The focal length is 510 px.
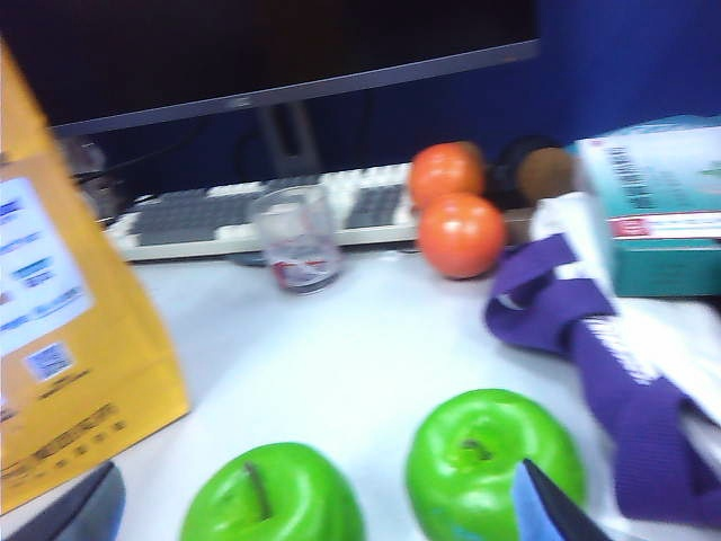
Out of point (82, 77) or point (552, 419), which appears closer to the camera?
point (552, 419)

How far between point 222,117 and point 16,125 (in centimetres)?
46.0

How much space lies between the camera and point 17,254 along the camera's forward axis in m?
0.281

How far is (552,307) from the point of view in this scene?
318 mm

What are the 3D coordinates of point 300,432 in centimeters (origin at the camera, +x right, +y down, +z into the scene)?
(-4.5, 11.0, 34.6)

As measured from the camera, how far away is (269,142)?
2.209 ft

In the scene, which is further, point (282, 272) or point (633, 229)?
point (282, 272)

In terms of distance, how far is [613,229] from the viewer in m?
0.300

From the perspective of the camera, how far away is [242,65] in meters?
0.529

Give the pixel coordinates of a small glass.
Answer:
[299, 239]

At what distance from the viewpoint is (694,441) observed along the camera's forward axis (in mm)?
226

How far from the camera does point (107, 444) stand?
1.161ft

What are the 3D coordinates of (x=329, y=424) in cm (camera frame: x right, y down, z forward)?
(-2.5, 10.5, 34.7)

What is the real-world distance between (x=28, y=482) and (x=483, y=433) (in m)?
0.293

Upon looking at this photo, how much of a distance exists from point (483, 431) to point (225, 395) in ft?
0.762

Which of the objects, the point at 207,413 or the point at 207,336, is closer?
the point at 207,413

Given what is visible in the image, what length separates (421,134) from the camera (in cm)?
64.8

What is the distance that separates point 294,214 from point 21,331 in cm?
23.8
